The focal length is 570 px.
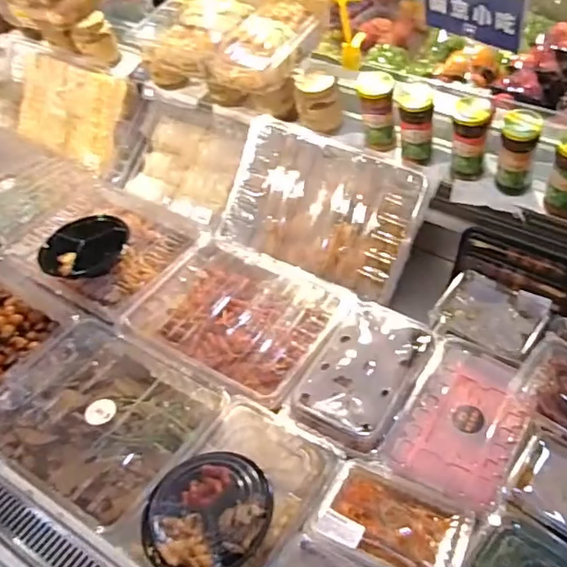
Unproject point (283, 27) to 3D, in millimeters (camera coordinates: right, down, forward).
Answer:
(7, -486, 1110)

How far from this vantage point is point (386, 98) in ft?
3.380

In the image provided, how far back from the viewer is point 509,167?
3.221ft

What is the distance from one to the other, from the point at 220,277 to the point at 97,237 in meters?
0.237

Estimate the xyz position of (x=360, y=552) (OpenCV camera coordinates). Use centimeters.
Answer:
(10.3, 35.1, 71.7)

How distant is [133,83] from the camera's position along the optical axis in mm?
1405

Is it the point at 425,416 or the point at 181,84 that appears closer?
the point at 425,416

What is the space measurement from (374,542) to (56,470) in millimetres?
501

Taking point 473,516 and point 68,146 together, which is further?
point 68,146

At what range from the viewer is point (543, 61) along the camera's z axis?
4.652 feet

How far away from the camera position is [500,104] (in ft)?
3.644

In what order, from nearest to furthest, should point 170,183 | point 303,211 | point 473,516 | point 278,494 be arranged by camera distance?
1. point 473,516
2. point 278,494
3. point 303,211
4. point 170,183

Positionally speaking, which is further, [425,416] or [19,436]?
[19,436]

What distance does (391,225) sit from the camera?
109.3 cm

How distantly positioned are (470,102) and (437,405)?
1.701ft

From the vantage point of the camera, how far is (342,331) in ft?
3.163

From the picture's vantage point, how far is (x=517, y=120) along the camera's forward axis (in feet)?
2.927

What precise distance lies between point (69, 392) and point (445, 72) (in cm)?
112.3

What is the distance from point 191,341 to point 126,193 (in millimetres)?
450

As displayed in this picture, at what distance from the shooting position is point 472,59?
138.9 centimetres

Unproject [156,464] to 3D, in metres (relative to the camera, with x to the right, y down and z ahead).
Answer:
(-0.185, 0.271, 0.864)

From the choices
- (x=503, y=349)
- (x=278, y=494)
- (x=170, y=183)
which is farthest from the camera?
(x=170, y=183)

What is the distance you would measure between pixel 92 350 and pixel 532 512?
0.752m
